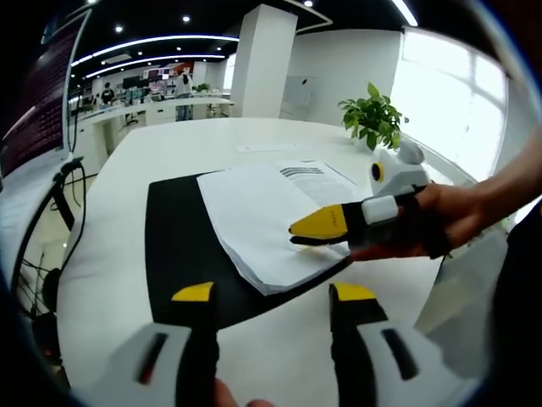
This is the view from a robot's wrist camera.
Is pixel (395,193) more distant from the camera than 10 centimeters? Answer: yes
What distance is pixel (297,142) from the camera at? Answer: 70.8 centimeters
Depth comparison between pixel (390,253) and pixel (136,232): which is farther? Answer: pixel (136,232)
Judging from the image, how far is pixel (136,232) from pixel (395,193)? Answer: 35.1 centimeters
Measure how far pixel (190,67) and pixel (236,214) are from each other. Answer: 795.0 centimeters
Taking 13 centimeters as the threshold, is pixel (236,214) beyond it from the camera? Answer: yes
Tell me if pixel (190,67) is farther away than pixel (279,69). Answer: yes
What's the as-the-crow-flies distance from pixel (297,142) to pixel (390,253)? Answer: 62.6 centimeters
